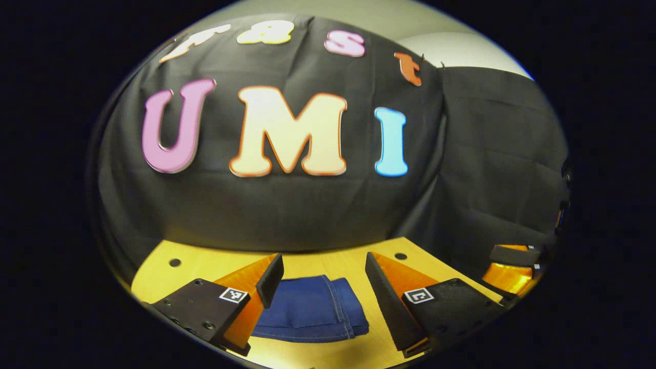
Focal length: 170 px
Distance between pixel [292, 174] and pixel [237, 144] please
Answer in cm. Answer in a sentence.
The distance from pixel [292, 174] to pixel [237, 144] is 17.8 centimeters.
which one is more distant the jeans seen at [310, 307] or pixel [304, 269]
Answer in a sentence.
Between the jeans seen at [310, 307] and pixel [304, 269], the object deeper in the scene is pixel [304, 269].
Camera distance of pixel [237, 144] in cm? Answer in a sentence.
Pixel [237, 144] appears at a camera distance of 36.5 centimeters.
